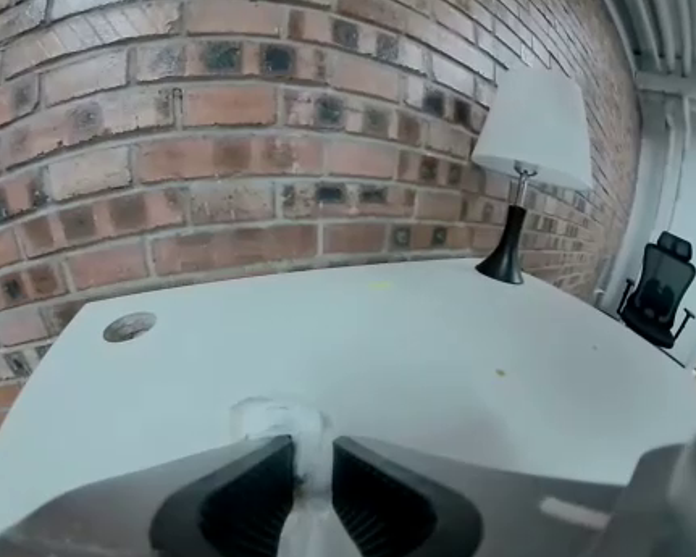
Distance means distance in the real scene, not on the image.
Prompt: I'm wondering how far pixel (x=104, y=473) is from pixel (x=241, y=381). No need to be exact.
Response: 11 centimeters.

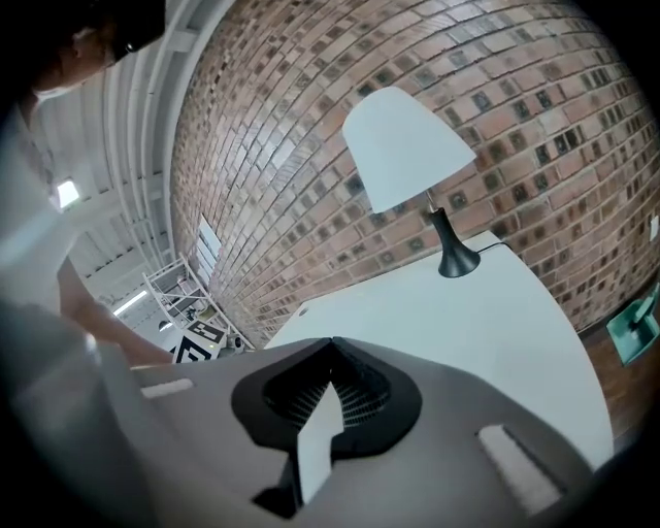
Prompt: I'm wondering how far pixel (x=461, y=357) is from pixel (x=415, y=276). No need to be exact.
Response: 25 centimeters.

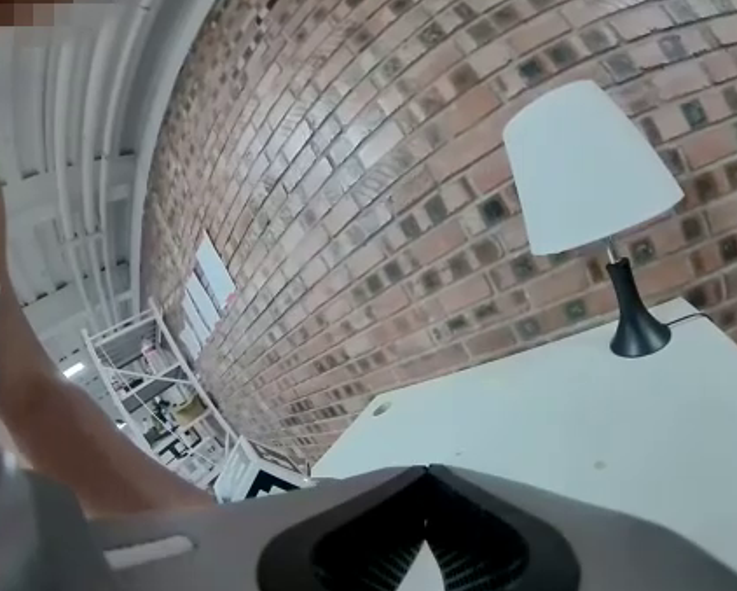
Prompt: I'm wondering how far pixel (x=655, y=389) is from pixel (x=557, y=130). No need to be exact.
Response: 32 centimeters.

